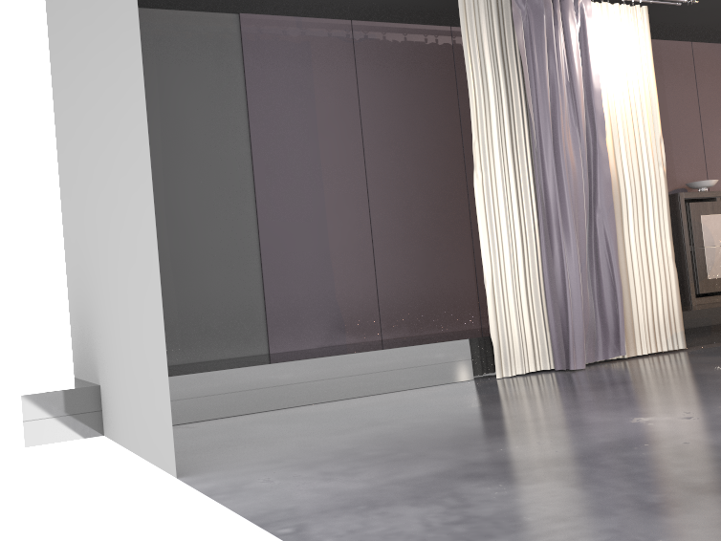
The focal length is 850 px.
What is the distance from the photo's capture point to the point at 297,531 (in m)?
2.57

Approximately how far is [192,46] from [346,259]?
2.08 metres

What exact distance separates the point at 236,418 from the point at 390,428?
131 cm

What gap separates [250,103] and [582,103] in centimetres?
256

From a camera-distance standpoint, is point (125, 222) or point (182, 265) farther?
point (182, 265)

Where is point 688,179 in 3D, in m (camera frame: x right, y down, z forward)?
(3.34, -0.94, 8.78)

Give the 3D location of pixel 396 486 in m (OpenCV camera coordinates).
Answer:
(0.13, 0.77, 3.04)

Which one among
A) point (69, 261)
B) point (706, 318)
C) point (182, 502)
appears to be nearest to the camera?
point (182, 502)

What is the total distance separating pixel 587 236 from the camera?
6.52 metres

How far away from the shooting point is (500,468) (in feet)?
10.5

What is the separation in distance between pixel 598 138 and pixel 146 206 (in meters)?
4.02

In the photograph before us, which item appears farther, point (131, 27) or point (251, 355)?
point (251, 355)

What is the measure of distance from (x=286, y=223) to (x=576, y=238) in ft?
7.27

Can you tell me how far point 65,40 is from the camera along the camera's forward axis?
530cm

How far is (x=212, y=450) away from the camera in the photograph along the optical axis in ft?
13.6

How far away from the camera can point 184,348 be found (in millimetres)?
6278

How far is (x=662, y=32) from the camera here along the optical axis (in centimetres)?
846

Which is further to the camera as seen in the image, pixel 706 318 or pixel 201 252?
pixel 706 318

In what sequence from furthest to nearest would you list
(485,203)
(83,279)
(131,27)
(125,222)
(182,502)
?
(485,203), (83,279), (125,222), (131,27), (182,502)

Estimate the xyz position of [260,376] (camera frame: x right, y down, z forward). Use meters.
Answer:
(-0.65, 0.68, 5.46)

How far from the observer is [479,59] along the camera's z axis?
6.22 meters

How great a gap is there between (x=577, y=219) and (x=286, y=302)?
230 centimetres

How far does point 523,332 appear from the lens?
6.25 metres
